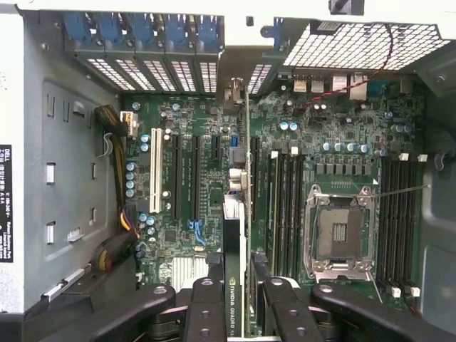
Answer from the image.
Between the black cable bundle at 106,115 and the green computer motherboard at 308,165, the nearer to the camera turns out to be the black cable bundle.
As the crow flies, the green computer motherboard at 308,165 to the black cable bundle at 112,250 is 20.7 centimeters.
